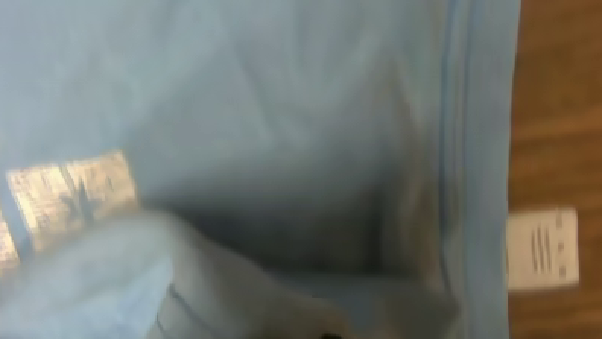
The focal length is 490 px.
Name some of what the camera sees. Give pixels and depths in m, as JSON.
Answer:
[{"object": "small white tag", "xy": [540, 247], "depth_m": 0.165}]

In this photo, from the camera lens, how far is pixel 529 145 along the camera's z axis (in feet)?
0.526

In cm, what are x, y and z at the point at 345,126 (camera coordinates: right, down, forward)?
(1.5, -1.4, 16.8)

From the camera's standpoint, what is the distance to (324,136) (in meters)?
0.169

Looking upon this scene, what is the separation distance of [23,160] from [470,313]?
17.4 centimetres

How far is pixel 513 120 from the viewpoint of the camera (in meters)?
0.160

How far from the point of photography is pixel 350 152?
0.169 m

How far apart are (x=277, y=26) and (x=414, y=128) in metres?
0.057

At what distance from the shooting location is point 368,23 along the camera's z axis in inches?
6.35

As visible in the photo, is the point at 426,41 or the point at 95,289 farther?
the point at 95,289

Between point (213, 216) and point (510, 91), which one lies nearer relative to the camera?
point (510, 91)

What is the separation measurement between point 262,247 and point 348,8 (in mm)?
88

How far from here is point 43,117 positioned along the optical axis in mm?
183

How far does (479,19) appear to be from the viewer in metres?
0.156

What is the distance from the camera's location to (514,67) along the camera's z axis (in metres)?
0.157

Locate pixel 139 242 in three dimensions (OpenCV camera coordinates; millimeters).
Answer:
(-59, 27, 180)

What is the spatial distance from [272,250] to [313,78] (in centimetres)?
6.3
